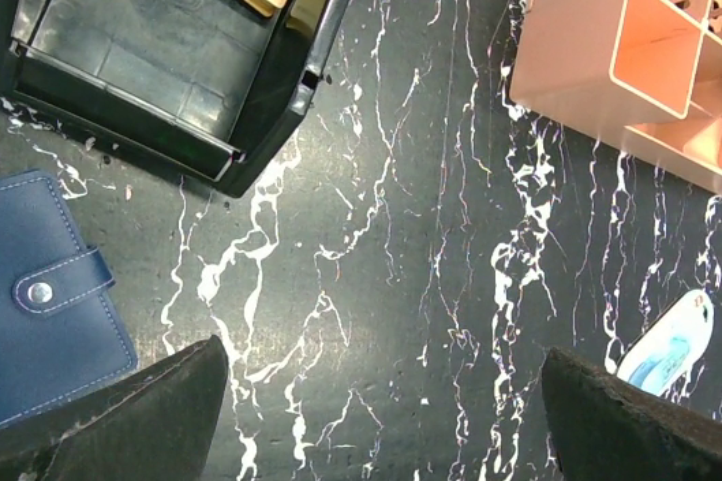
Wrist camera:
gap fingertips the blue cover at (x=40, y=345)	0.187 meters
